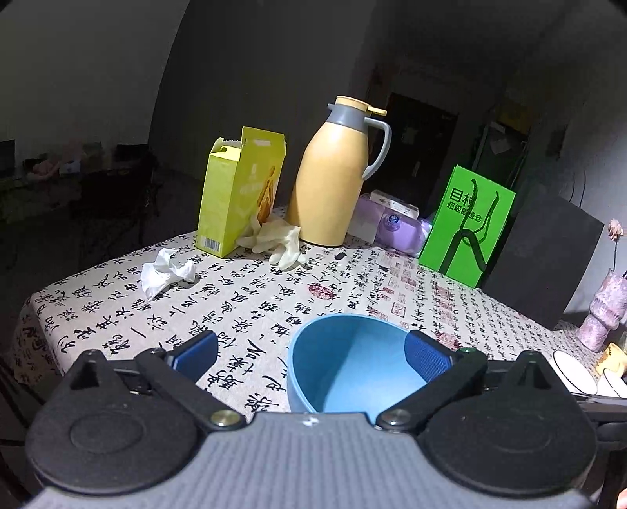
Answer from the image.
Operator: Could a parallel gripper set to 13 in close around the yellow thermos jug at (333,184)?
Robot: Yes
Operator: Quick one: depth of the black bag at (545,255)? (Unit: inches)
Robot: 23.0 in
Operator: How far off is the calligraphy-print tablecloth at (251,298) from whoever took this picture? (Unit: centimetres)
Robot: 37.7 cm
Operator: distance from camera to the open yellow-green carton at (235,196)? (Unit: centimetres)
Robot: 41.7 cm
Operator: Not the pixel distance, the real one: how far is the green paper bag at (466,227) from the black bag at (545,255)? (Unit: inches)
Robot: 9.4 in
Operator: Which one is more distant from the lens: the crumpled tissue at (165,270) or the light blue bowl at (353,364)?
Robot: The crumpled tissue
